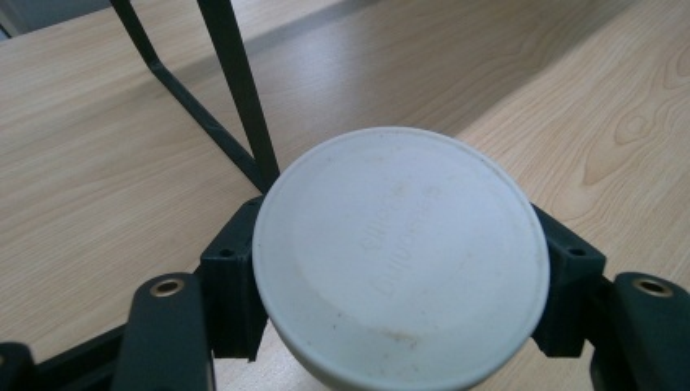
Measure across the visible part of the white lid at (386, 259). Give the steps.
True span ~ 6.1 cm
Opposite edges: (254, 259), (547, 259)
Span in the image = 547 - 254 = 293 px
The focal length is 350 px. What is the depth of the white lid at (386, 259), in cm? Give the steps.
Distance = focal length * true span / span in the image = 350 * 6.1 / 293 = 7.3 cm
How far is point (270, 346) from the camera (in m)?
0.17
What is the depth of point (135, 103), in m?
0.27
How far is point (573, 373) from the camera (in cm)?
16.1
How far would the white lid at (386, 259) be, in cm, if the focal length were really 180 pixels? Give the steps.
Distance = focal length * true span / span in the image = 180 * 6.1 / 293 = 3.7 cm
